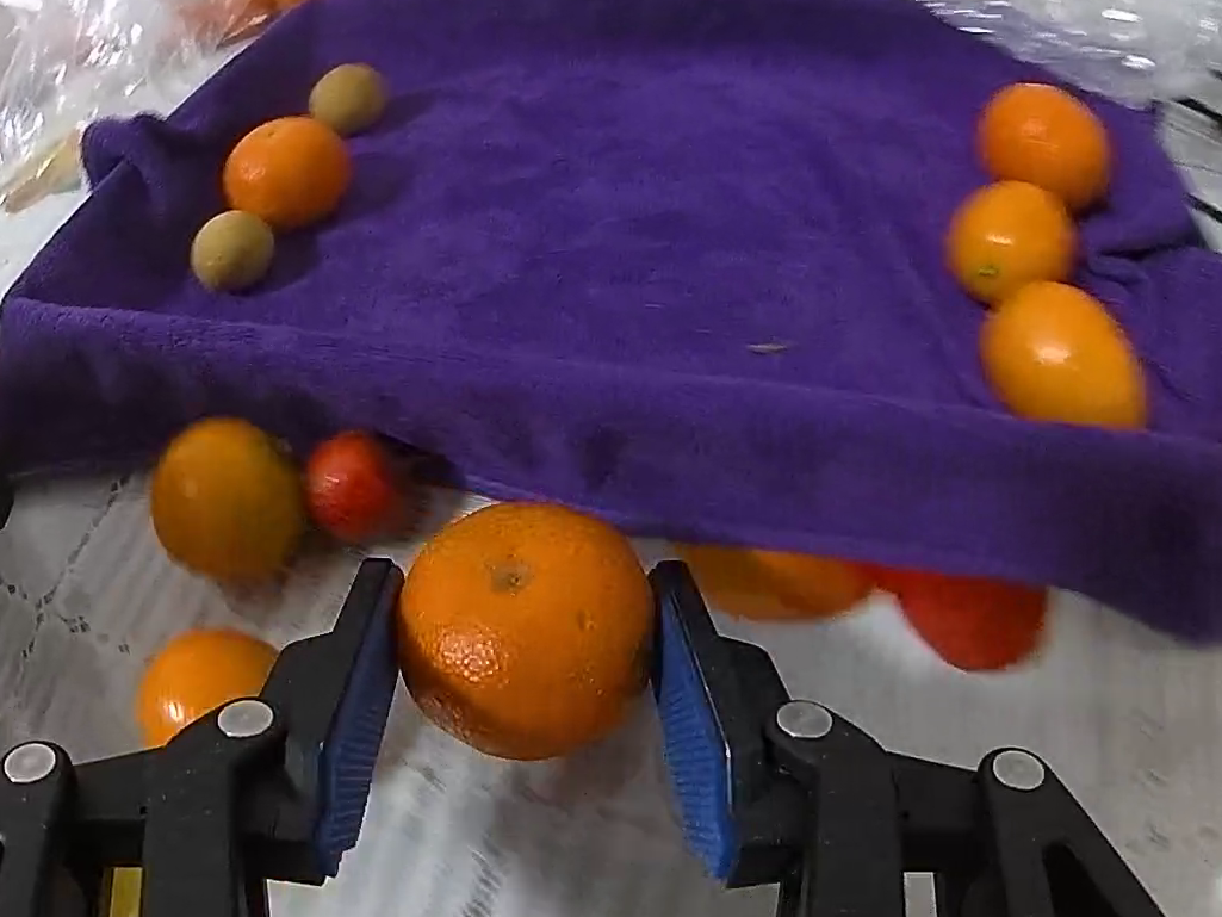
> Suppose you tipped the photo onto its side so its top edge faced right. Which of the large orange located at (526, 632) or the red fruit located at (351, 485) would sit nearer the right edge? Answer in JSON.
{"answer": "the red fruit"}
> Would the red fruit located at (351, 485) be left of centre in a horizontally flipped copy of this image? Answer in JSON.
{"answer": "no"}
